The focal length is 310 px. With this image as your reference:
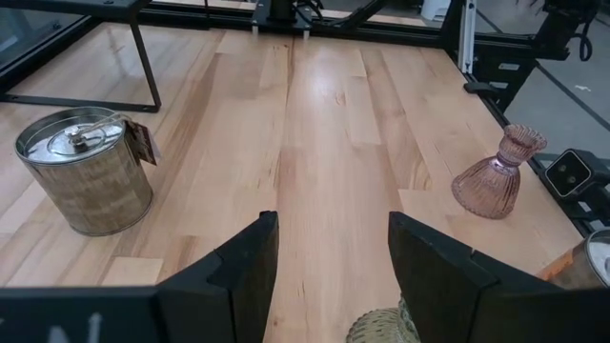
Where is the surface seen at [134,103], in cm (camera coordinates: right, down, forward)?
(-24.4, -10.1, 43.4)

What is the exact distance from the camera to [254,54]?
576 mm

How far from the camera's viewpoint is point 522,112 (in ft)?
7.12

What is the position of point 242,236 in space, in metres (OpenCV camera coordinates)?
(-0.018, 0.017, 0.083)

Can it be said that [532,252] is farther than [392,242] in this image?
Yes

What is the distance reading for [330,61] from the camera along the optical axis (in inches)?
23.01

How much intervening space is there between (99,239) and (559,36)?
0.91m

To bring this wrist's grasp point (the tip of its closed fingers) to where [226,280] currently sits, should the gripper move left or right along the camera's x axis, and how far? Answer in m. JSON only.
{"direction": "left", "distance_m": 0.026}

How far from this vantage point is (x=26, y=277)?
25.1cm

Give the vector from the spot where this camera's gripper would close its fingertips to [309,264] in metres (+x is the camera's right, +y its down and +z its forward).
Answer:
(-0.009, 0.063, 0.173)

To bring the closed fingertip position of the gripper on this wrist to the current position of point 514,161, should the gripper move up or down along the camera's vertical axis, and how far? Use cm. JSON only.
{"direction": "up", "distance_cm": 3.3}

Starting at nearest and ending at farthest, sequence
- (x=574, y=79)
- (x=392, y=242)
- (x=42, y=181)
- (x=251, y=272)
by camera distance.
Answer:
(x=251, y=272), (x=392, y=242), (x=42, y=181), (x=574, y=79)

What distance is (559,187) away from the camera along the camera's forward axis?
0.36 meters

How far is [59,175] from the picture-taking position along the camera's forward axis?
230 mm

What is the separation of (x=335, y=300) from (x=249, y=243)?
206mm

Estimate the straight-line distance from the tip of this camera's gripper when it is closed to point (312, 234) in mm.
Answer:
200

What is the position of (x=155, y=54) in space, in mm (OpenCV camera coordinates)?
(-270, -214, 545)

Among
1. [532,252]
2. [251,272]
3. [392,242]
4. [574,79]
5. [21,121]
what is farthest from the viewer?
[574,79]

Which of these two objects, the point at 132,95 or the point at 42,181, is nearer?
the point at 42,181

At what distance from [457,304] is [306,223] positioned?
0.25 m

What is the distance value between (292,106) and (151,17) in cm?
41.6

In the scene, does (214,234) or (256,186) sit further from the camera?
(256,186)

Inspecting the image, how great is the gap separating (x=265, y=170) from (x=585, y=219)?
0.37 m

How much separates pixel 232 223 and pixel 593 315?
292mm

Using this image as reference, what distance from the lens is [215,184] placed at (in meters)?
0.34

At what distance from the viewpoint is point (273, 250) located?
3.60 inches

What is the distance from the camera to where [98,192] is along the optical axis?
9.95 inches
